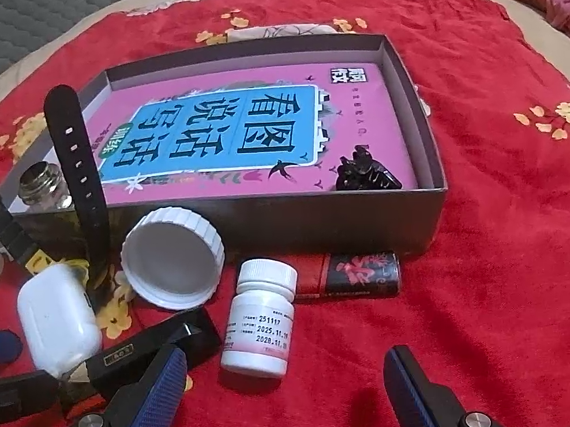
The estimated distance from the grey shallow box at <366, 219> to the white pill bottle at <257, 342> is 7.5 cm.
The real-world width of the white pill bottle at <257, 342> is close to 2.6 cm.
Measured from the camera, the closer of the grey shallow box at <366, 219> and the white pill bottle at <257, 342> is the white pill bottle.
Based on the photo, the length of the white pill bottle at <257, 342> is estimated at 4.8 cm.
